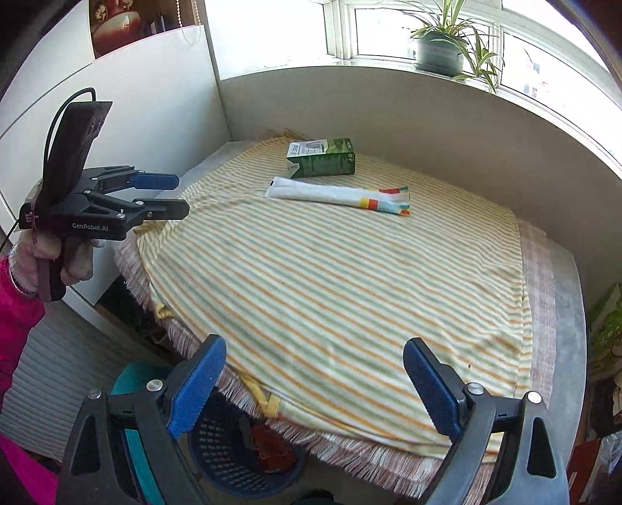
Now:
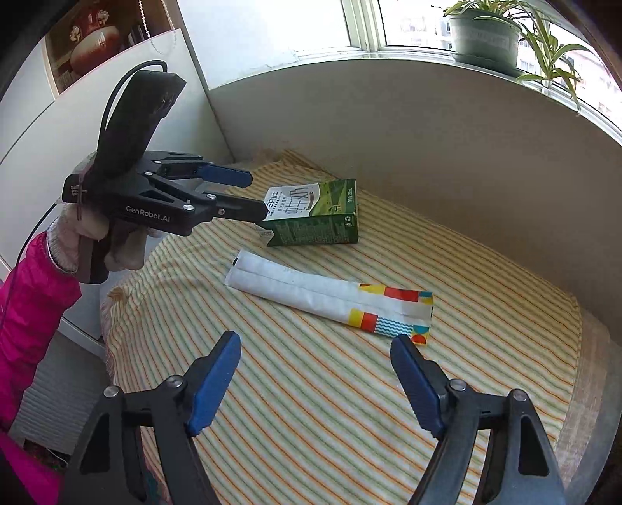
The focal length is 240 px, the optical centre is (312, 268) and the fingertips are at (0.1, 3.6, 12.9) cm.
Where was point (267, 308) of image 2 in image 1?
[304, 204]
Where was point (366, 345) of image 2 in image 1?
[373, 215]
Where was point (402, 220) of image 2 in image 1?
[382, 165]
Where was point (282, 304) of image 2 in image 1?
[314, 201]
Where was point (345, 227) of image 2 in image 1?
[348, 161]
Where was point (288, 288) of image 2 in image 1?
[317, 191]
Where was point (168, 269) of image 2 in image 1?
[202, 201]
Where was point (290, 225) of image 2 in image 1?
[312, 159]
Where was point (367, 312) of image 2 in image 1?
[370, 198]
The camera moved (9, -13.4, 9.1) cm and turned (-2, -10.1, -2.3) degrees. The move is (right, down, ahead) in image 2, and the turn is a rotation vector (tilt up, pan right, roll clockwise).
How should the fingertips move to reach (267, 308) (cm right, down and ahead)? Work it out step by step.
Same point in image 1: (304, 204)
Lens distortion: small
Corrected for the turn = (304, 204) rotated by (2, 10.1, 2.3) degrees = (349, 195)
Shift in y = 195 - 308 = -113 px
Pixels from centre = 195 - 268 = -73 px
Depth = (focal length × move down - pixels from centre × move ahead) / shift = (240 × (-13.4) - (-73) × 9.1) / (-113) = (-3216 - (-664.3)) / (-113) = -2551.7 / (-113) = 22.6 cm
Right of the camera ≈ -4.4 cm
Down from the camera ≈ 3.9 cm
Offset = (right, down, depth) - fingertips = (-4.4, 3.9, 22.6) - (0.1, 3.6, 12.9) = (-4.5, 0.3, 9.7) cm
Would the fingertips close on that exact spot? no
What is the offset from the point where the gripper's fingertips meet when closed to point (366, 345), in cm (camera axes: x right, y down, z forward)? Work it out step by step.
Same point in image 1: (373, 215)
Lens distortion: small
Corrected for the turn = (373, 215) rotated by (2, 10.1, 2.3) degrees = (424, 206)
Shift in y = 206 - 345 = -139 px
Pixels from centre = 206 - 268 = -62 px
Depth = (focal length × move down - pixels from centre × move ahead) / shift = (240 × (-13.4) - (-62) × 9.1) / (-139) = (-3216 - (-564.2)) / (-139) = -2651.8 / (-139) = 19.1 cm
Right of the camera ≈ 4.5 cm
Down from the camera ≈ 6.5 cm
Offset = (right, down, depth) - fingertips = (4.5, 6.5, 19.1) - (0.1, 3.6, 12.9) = (4.4, 2.9, 6.2) cm
Would the fingertips close on that exact spot? no
